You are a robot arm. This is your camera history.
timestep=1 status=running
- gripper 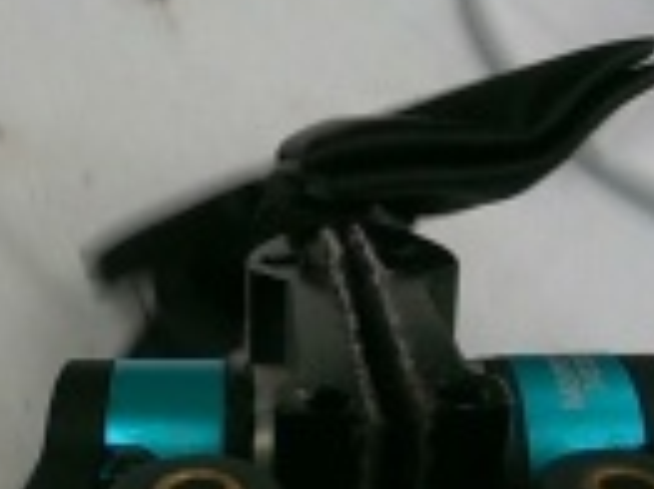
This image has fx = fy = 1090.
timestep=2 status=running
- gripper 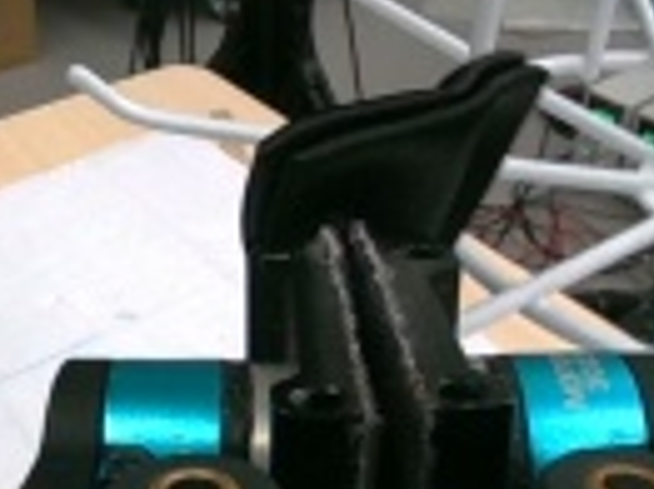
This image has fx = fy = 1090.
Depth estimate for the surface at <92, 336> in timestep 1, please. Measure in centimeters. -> 18.6
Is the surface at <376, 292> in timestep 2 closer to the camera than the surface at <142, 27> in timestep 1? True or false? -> True.
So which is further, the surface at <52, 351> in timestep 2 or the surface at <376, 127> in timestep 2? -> surface at <52, 351> in timestep 2
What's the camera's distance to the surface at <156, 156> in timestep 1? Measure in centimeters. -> 21.0
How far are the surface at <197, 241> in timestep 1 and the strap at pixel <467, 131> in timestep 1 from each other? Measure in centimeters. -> 4.6
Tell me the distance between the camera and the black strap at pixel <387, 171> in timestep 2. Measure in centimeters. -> 15.7
